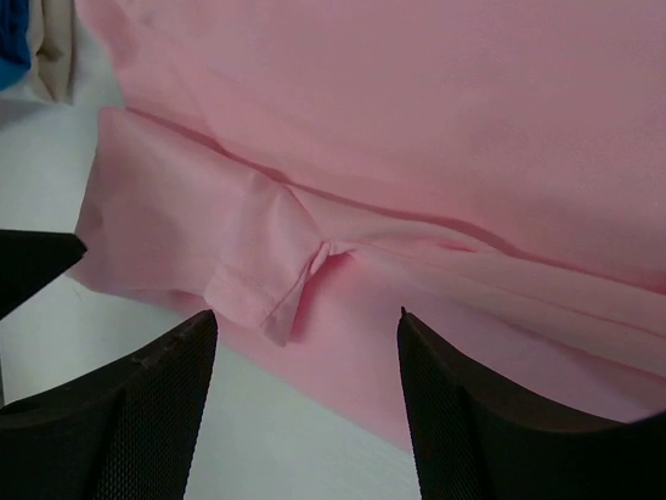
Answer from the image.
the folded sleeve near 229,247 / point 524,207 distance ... 13 centimeters.
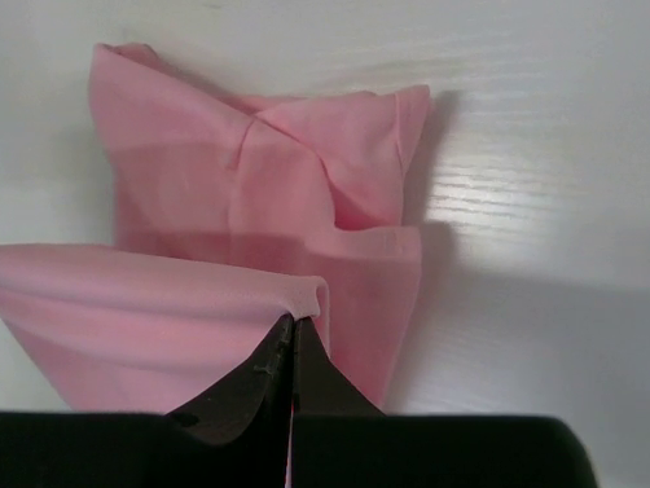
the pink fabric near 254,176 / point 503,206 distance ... 11 centimeters.
